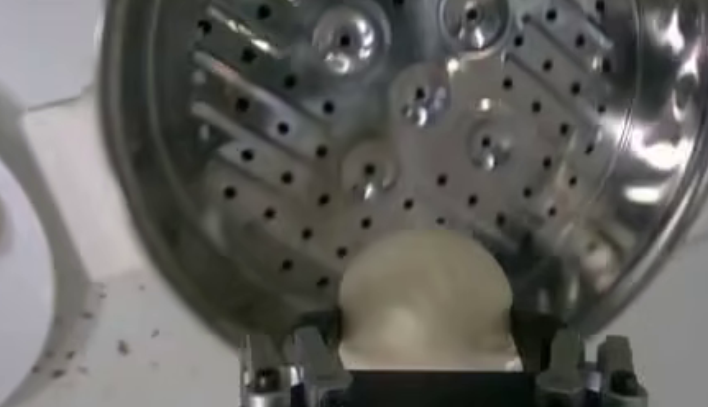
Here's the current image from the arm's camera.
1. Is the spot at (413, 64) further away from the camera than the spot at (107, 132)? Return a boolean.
true
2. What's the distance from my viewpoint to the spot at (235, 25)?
275 millimetres
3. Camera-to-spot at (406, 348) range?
220 millimetres
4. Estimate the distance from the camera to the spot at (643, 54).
306 millimetres
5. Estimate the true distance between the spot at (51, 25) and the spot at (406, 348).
343 millimetres
